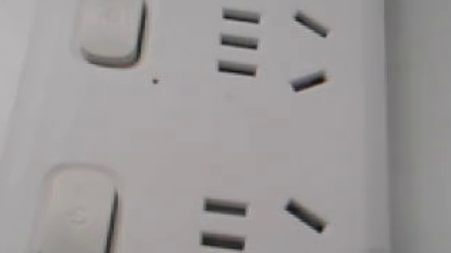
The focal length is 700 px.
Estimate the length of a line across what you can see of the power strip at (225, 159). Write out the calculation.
Actual span ≈ 6.8 cm
Endpoints: (4, 159), (384, 159)
Span in the image = 384 - 4 = 380 px
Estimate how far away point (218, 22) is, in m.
0.139
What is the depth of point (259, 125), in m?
0.128
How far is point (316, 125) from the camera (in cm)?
13.0
